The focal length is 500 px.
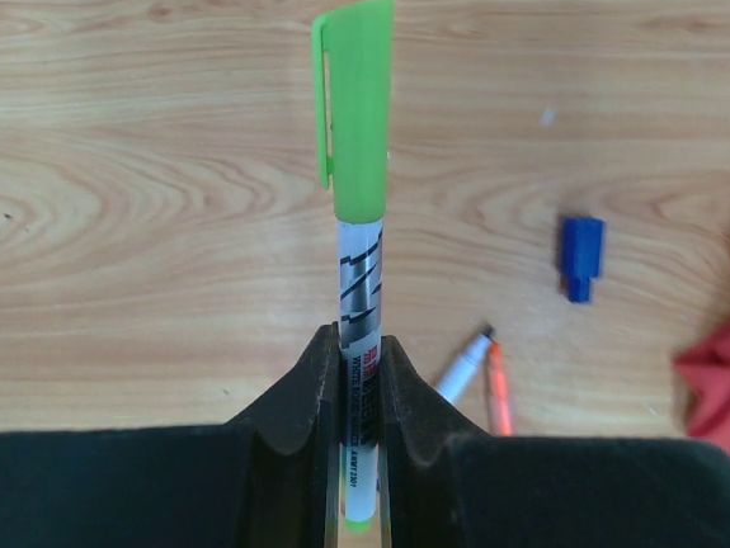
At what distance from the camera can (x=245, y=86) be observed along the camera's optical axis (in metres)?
0.195

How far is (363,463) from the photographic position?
0.124 metres

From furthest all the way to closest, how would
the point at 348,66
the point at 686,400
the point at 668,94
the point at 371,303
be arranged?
the point at 686,400, the point at 668,94, the point at 371,303, the point at 348,66

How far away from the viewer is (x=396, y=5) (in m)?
0.187

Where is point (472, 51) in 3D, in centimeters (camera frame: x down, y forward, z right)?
(-8.5, 18.9, 4.1)

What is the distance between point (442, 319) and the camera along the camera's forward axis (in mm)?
208

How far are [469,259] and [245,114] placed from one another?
107mm

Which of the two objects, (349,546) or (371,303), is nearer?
(371,303)

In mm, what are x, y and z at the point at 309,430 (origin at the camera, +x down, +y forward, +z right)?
(24, 77, -9)

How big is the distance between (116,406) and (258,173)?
0.406ft

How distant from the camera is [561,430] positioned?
0.215 metres

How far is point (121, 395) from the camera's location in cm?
22.0

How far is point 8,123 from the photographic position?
201mm

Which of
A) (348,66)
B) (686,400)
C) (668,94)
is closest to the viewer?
(348,66)

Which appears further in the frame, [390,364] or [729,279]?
[729,279]

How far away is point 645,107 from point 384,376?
0.159 metres

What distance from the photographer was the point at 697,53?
0.186 meters

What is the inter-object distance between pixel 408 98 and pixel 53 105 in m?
0.143

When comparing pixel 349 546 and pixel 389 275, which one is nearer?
pixel 389 275

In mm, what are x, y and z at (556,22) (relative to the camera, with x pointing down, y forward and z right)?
(-95, 186, 72)

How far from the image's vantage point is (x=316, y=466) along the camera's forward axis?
0.075m

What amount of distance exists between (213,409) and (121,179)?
106 millimetres

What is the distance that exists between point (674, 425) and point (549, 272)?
9.0 cm
